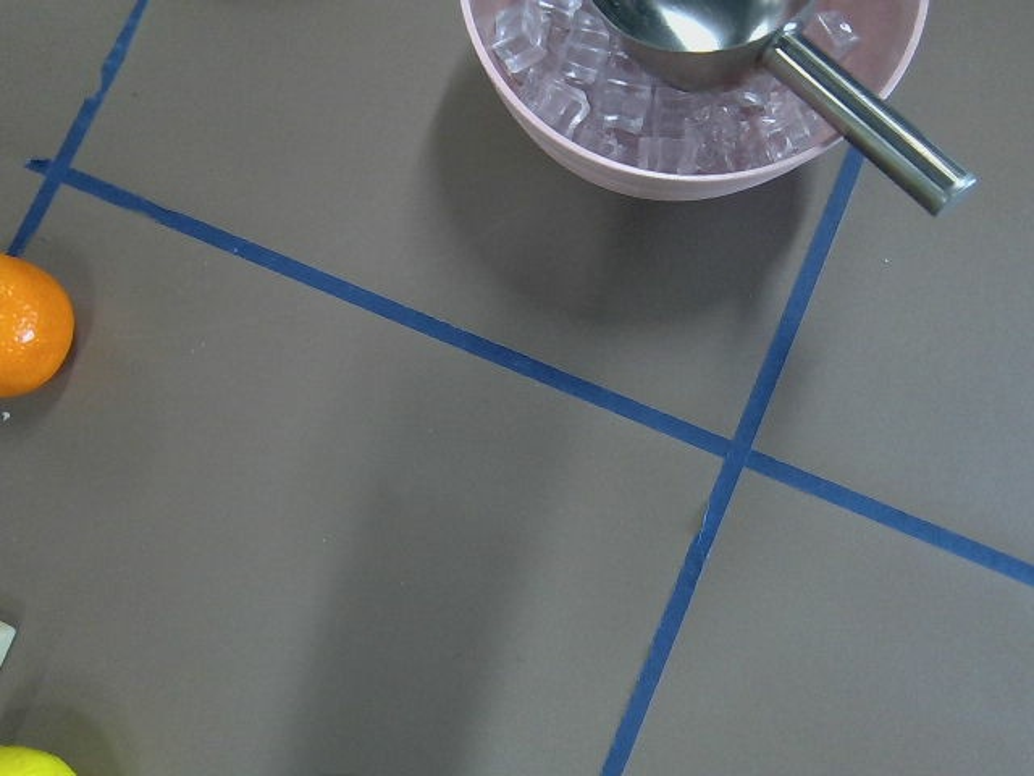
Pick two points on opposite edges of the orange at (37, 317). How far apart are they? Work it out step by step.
Physical span ≈ 6.1 cm
Endpoints: (37, 267), (37, 387)
Span in the image = 387 - 267 = 120 px
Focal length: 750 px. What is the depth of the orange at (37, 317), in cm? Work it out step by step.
Depth = focal length · physical span / span in the image = 750 · 6.1 / 120 = 38.1 cm
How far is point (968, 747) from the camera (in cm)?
36.2
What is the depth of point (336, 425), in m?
0.391
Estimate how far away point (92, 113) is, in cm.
41.6
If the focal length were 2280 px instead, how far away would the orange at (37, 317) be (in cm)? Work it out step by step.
Depth = focal length · physical span / span in the image = 2280 · 6.1 / 120 = 115.9 cm
